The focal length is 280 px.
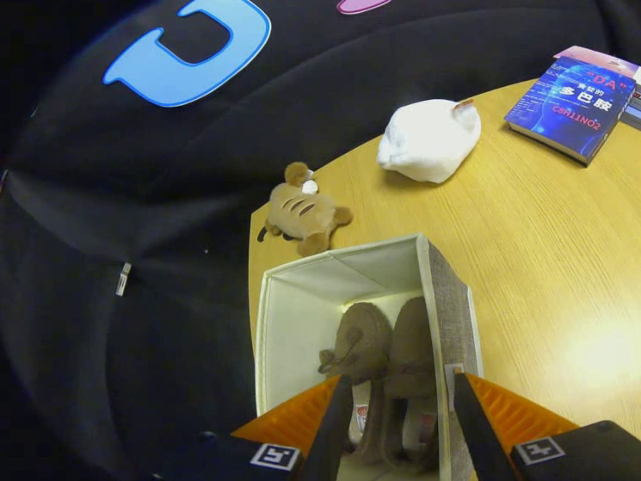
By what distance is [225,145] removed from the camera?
2.002ft

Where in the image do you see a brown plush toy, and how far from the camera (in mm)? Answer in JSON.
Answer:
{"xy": [300, 214], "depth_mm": 520}

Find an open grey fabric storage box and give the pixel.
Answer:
[454, 308]

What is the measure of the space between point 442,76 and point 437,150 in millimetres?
329

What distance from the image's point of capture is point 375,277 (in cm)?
32.0

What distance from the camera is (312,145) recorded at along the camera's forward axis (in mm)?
643

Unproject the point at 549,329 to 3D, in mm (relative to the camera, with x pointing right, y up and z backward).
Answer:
(257, -116, -229)

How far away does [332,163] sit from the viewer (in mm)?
640

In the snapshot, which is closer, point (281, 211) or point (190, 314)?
point (281, 211)

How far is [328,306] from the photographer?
0.40 m

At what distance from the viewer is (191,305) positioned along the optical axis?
2.757 feet

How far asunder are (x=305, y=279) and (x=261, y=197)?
495mm

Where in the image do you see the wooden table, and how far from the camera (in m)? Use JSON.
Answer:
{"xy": [619, 274], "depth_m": 0.190}

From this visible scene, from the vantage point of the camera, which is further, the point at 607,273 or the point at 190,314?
the point at 190,314

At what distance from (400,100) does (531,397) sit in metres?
0.68

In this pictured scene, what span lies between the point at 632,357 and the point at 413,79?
0.69 metres

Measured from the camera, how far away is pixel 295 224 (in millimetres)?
525

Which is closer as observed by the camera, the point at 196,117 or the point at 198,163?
the point at 196,117

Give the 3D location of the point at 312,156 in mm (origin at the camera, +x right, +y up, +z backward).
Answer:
(-29, 235, -668)

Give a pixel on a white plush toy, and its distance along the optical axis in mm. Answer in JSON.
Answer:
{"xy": [430, 141], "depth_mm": 355}

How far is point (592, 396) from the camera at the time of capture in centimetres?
15.2
